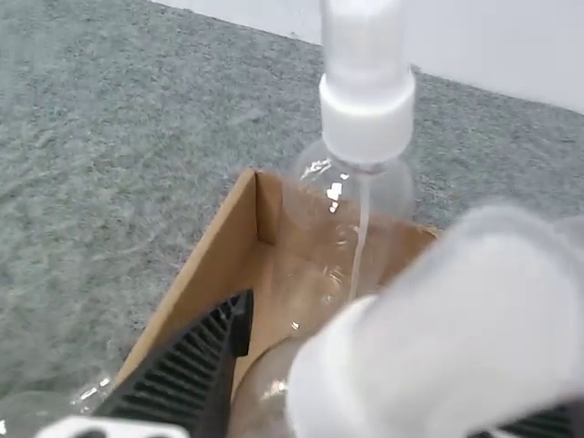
Depth reading at the spot at pixel x=130, y=145? Use a full sentence. Answer: Relative to the camera, the spot at pixel x=130, y=145 sits at a depth of 260 mm.
Would you say the spot at pixel x=259, y=192 sits under 90 mm away from the camera? Return a boolean. Answer: False
Tell me how far into the scene the spot at pixel x=45, y=173 sits, measured from the camera. Use a full sentence. Answer: By my estimate, the spot at pixel x=45, y=173 is 235 mm from the camera.
Who's closer to the camera, the spot at pixel x=272, y=342 or the spot at pixel x=363, y=77? Use a full sentence. Answer: Of the spot at pixel x=272, y=342 and the spot at pixel x=363, y=77, the shallower in depth is the spot at pixel x=363, y=77.
Work out how far the spot at pixel x=145, y=209 is from the camera's viewpoint. Use a full sentence. Answer: The camera is separated from the spot at pixel x=145, y=209 by 230 mm.
Let me know the depth of the spot at pixel x=294, y=287. Use a full sentence. Answer: Seen from the camera, the spot at pixel x=294, y=287 lies at a depth of 203 mm.
